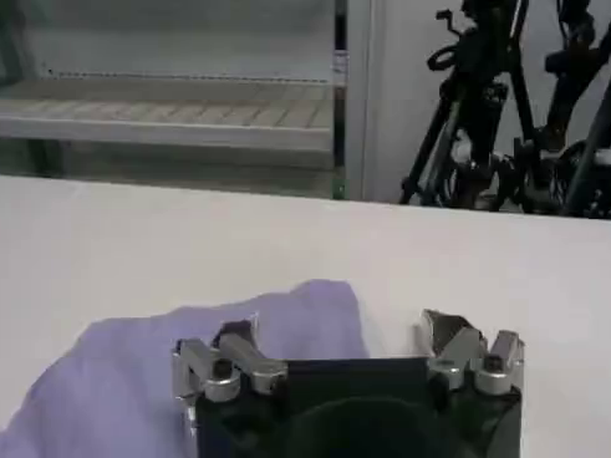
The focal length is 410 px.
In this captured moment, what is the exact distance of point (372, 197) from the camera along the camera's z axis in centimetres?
122.1

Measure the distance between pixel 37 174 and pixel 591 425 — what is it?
144.4cm

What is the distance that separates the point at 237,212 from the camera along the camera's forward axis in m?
0.35

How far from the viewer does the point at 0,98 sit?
0.99m

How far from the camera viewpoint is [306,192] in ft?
3.77

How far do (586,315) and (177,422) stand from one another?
0.23 meters

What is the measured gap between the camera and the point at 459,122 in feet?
2.38

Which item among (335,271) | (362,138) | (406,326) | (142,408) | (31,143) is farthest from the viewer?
(31,143)

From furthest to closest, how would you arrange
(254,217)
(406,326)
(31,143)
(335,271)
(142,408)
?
(31,143) → (254,217) → (335,271) → (406,326) → (142,408)

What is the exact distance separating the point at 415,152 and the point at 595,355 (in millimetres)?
989

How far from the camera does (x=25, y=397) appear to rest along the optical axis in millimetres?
197

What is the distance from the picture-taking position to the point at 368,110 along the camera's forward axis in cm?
110.3

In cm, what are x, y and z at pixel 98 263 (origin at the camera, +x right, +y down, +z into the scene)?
(-14.1, 2.4, 29.2)

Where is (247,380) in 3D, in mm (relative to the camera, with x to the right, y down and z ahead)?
(-20, 52, 143)

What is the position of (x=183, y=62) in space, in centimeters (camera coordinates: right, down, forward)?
(-31.3, -42.9, 109.4)

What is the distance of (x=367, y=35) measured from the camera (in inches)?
39.10

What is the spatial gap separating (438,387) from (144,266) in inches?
8.55

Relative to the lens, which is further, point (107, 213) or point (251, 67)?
point (251, 67)

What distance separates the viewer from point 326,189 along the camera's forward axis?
1.13m

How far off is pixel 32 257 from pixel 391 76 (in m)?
0.96

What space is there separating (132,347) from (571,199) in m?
0.81

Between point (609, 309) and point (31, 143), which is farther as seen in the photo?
point (31, 143)

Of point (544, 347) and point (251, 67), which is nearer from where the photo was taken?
point (544, 347)
